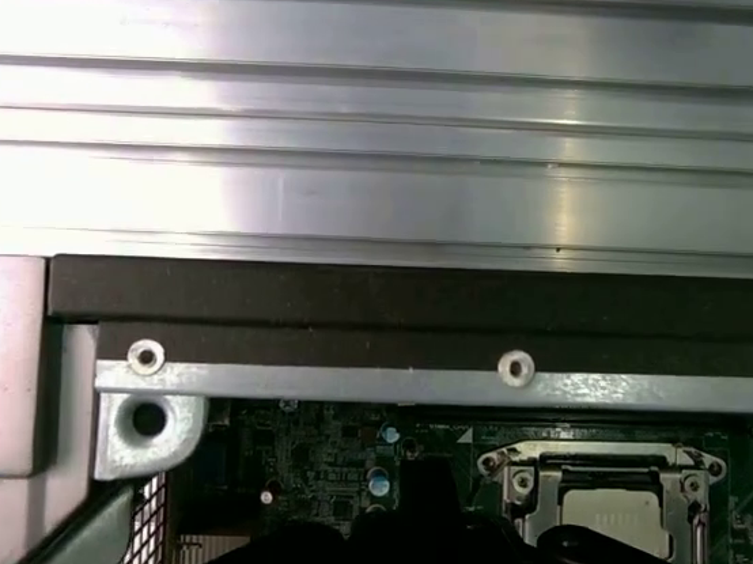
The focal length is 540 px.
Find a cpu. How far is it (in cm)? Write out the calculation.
Pixel: (602, 513)
Endpoints: (566, 493), (662, 526)
Apparent size = sqrt((662 - 566)^2 + (526 - 493)^2) = 102 px
True size: about 4.1 cm
Distance = focal length * true size / apparent size = 540 * 4.1 / 102 = 21.7 cm
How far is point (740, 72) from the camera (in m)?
0.25
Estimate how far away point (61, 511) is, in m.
0.07
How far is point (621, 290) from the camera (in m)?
0.07
